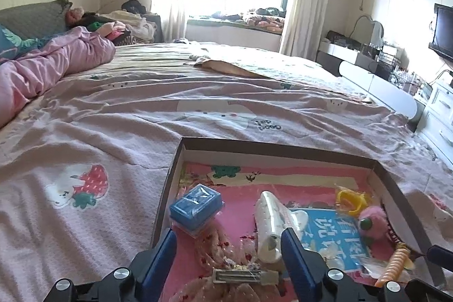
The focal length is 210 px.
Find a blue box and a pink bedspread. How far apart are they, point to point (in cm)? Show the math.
Blue box: at (196, 210), depth: about 17.7 cm
Pink bedspread: at (90, 127), depth: about 30.4 cm
Difference in the image plane: about 24.0 cm
Depth difference = 30.4 - 17.7 = 12.7 cm
Distance = sqrt(difference in the image plane^2 + depth difference^2) = sqrt(24.0^2 + 12.7^2) = 27.2 cm
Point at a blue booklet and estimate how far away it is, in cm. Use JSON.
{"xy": [331, 234], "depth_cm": 20.4}
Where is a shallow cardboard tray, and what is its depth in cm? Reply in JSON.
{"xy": [396, 196], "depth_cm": 23.1}
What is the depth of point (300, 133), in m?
0.365
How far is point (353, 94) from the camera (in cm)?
75.3
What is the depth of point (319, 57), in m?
2.227
